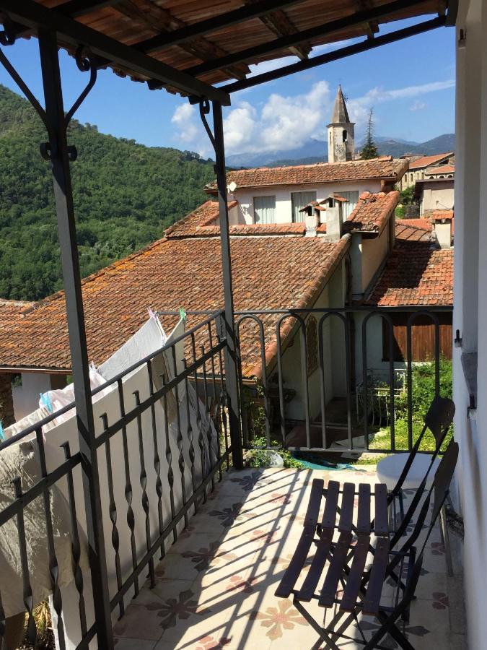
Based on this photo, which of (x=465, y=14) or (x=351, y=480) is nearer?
(x=465, y=14)

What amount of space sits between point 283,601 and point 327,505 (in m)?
0.52

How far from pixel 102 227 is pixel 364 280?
10.0 metres

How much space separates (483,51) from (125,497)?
2.23m

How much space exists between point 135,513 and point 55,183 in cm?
167

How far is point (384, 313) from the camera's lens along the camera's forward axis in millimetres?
4012

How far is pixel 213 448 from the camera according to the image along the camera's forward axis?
3.96m

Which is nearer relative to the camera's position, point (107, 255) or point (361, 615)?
point (361, 615)

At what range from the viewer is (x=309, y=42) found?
3.11 m

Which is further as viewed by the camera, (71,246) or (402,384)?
(402,384)

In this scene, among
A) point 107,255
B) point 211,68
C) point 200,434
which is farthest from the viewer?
point 107,255

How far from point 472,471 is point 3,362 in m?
12.4

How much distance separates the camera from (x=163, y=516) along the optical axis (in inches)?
126

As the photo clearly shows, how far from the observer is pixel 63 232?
2027 mm

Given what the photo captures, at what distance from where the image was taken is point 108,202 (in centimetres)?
2238

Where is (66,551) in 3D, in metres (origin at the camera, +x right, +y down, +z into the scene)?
(-0.65, 0.83, 2.20)

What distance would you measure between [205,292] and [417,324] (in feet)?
21.5

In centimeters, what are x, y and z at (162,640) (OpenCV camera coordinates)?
(-34, 132, 250)

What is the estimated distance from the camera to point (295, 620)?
8.36 feet

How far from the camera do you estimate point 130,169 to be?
2544 cm

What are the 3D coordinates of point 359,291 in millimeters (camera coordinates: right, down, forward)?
(3442, -994, 17734)

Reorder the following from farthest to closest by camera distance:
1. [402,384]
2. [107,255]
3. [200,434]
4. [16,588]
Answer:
[107,255], [402,384], [200,434], [16,588]

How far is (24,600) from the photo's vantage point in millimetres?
1908
